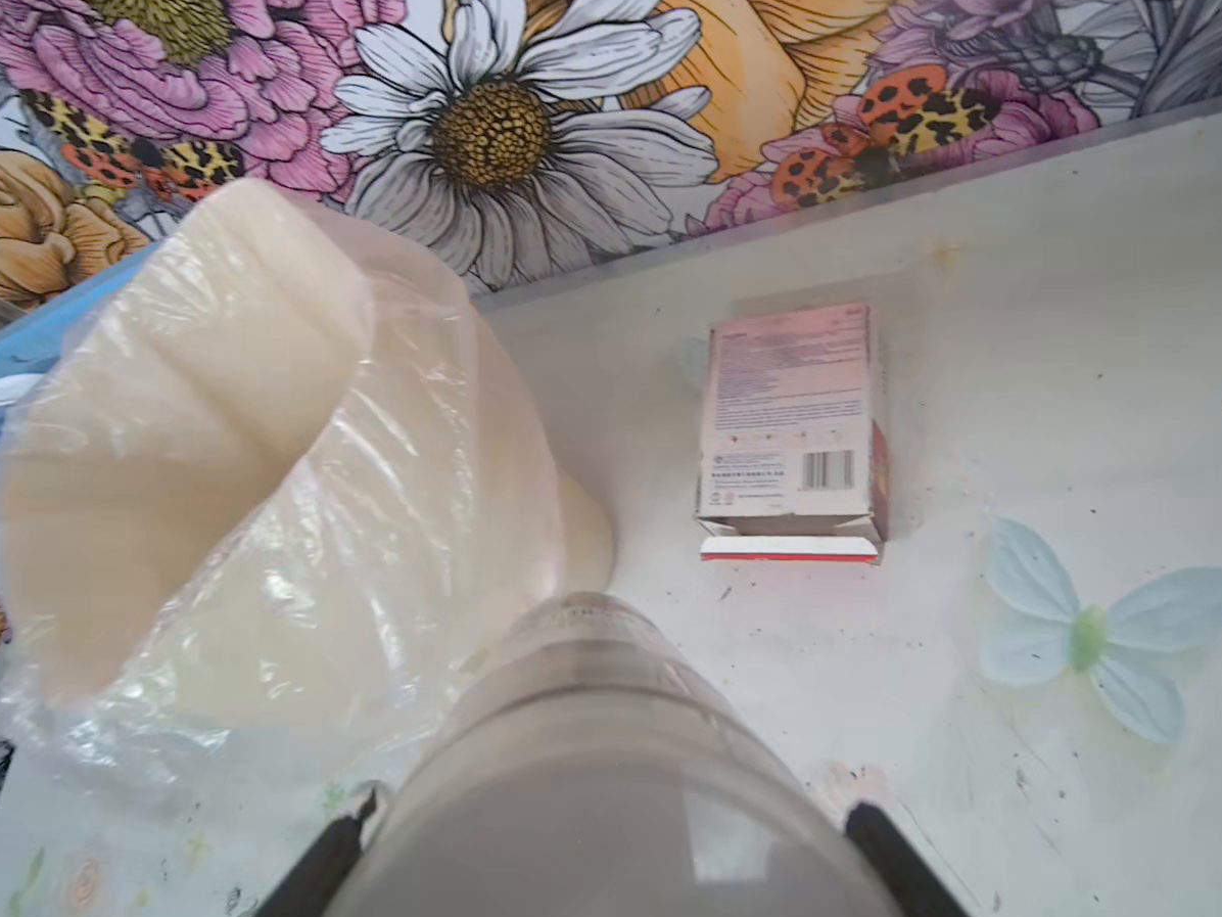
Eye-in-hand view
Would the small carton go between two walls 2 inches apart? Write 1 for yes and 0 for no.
0
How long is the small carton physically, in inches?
5.9
